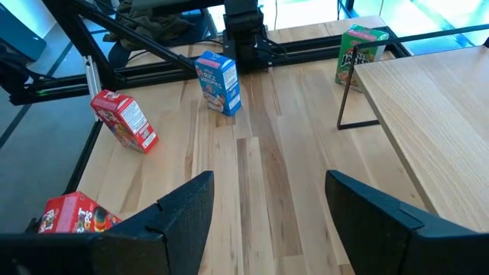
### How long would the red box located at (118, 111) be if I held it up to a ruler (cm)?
approx. 13.6 cm

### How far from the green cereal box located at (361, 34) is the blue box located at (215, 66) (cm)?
approx. 28.4 cm

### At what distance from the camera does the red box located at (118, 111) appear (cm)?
approx. 42.1 cm

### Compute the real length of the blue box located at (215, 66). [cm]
approx. 12.9 cm

